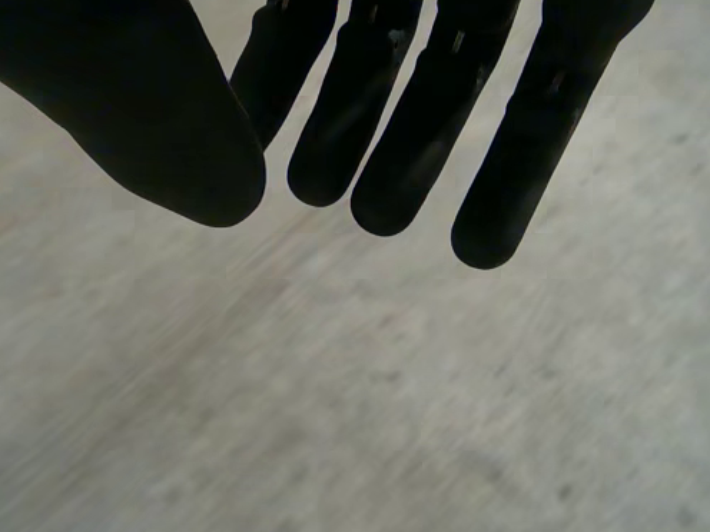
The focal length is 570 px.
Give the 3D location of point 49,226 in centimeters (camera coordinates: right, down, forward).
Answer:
(-34.5, -4.4, 61.0)

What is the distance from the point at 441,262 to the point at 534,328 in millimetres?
118

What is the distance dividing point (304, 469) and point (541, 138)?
1.492 ft

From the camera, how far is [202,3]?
81.1cm

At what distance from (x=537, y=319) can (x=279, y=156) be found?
349 millimetres

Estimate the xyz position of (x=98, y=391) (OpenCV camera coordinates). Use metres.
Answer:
(-0.249, 0.122, 0.531)

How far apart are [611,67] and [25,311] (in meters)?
0.808

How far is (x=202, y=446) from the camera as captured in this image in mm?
517

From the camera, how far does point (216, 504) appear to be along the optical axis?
49.5 centimetres

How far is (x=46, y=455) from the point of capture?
1.637 ft

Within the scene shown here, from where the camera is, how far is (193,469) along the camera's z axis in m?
0.507

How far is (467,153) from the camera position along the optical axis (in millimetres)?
713

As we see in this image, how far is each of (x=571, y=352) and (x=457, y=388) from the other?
0.129 metres

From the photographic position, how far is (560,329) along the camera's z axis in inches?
23.88

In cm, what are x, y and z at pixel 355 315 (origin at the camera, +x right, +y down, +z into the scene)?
(0.0, 5.1, 59.4)

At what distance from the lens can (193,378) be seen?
1.792 feet

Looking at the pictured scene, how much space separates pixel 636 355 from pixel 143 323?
507mm

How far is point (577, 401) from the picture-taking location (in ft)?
1.875
